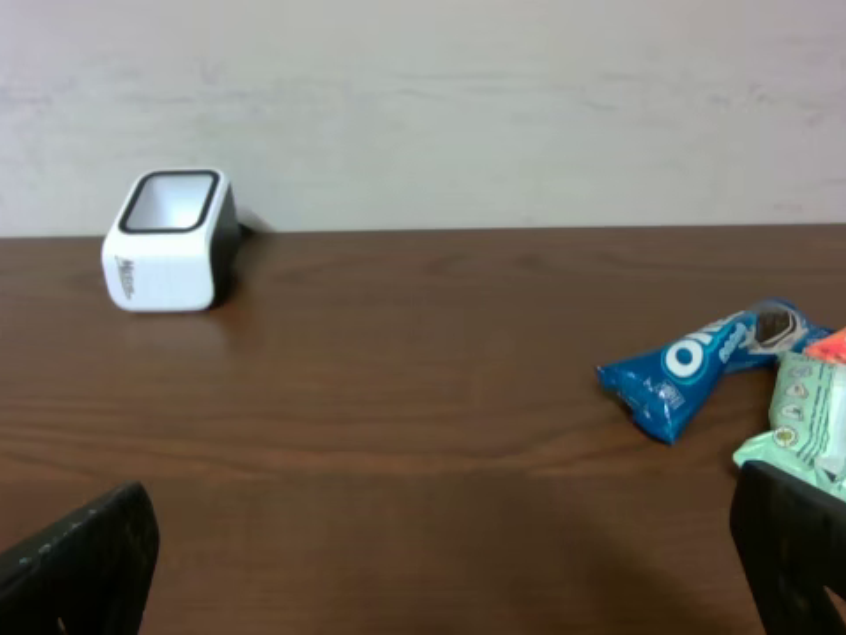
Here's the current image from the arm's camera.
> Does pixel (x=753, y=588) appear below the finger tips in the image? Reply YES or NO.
YES.
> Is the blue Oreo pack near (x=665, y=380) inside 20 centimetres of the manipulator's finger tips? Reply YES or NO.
NO
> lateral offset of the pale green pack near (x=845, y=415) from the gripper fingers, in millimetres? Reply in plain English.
Measured left/right from the fingertips, the pale green pack near (x=845, y=415) sits 220 millimetres right.
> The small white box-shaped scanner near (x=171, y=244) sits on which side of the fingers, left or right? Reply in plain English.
The small white box-shaped scanner near (x=171, y=244) is positioned to the gripper's left.
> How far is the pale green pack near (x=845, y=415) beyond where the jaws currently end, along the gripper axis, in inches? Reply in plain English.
Counting only the direction the gripper points, the pale green pack near (x=845, y=415) is ahead of the jaw tips by 7.2 inches.
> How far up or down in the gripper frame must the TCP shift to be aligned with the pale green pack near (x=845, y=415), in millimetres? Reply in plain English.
In the gripper's own frame, the vertical correction needed to align with the pale green pack near (x=845, y=415) is 103 millimetres down.
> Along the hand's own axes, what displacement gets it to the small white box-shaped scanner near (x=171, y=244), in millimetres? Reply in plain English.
The TCP reaches the small white box-shaped scanner near (x=171, y=244) after a tool-frame translation of 208 millimetres left, 66 millimetres down and 362 millimetres forward.
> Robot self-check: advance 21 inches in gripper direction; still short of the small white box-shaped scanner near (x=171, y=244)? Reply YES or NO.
NO
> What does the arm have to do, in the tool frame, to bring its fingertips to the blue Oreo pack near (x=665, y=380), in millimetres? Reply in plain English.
The fingertips will meet the blue Oreo pack near (x=665, y=380) after a gripper-frame move of 139 millimetres right, 106 millimetres down and 224 millimetres forward.
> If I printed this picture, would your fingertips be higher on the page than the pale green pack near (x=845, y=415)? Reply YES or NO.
NO.
